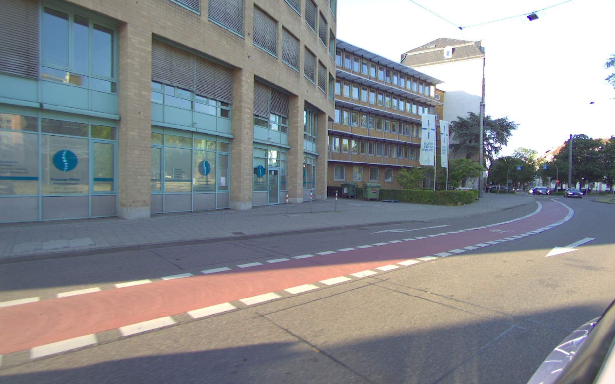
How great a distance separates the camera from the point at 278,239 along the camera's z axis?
9.81 metres

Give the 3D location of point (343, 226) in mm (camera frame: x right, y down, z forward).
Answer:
(1367, 1266, 12544)

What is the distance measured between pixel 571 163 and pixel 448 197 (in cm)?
6362

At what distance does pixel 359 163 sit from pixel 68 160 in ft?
102

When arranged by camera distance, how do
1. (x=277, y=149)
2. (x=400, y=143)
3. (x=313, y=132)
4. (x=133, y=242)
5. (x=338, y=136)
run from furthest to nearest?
1. (x=400, y=143)
2. (x=338, y=136)
3. (x=313, y=132)
4. (x=277, y=149)
5. (x=133, y=242)

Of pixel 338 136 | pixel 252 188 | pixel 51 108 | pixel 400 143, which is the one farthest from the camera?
pixel 400 143

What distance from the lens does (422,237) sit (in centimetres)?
1018

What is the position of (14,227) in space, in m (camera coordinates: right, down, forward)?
(-8.45, 0.97, 9.30)

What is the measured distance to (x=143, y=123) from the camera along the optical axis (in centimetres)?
1195

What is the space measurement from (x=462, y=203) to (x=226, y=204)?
59.9 ft

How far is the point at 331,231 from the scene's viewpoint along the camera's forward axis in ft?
38.1

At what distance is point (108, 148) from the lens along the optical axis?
38.7ft

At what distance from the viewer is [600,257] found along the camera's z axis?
24.3 feet

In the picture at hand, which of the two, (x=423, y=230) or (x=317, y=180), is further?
(x=317, y=180)

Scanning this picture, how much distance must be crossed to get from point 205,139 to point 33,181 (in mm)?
7089

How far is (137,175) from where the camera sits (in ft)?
38.9

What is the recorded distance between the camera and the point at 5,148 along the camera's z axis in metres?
9.66

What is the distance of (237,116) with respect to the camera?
16.2 metres

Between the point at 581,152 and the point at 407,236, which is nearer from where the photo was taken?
the point at 407,236

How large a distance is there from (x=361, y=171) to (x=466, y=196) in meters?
15.5

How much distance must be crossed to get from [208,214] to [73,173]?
488cm

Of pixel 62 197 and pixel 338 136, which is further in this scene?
pixel 338 136

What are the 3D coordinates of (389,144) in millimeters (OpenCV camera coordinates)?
(10659, -5936, 42141)
